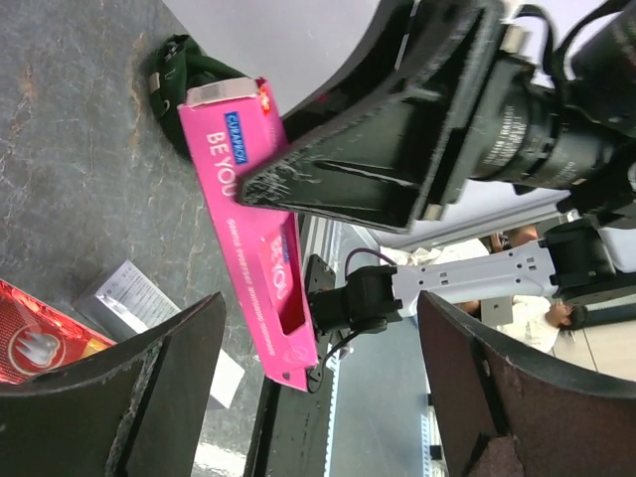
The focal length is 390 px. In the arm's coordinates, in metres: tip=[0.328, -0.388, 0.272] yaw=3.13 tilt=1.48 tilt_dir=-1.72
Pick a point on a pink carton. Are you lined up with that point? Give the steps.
Pink carton: at (231, 119)
Spot straight below the gripper: (31, 372)
Offset right in the picture ≈ -0.046 m (measured in the arm's xy plane; from this camera angle, the point appears right of the landing spot)
Offset up in the picture ≈ 0.056 m
Picture right, in the arm's axes = (cos(yaw), sin(yaw)) = (cos(3.13), sin(3.13)) = (-1.000, 0.012)
Picture up, in the arm's axes = (-sin(yaw), cos(yaw)) = (-0.012, -1.000)
Move = offset right · picture right + offset up · picture up = -0.046 · (-1.000, 0.012) + 0.056 · (-0.012, -1.000) = (0.045, -0.057) m
Target = tip + move = (0.328, -0.388) + (0.045, -0.057) = (0.373, -0.445) m
Length of the move = √(0.045² + (-0.057)²) = 0.073 m
Lined up (within 0.02 m)? 0.073 ≥ 0.02, so no
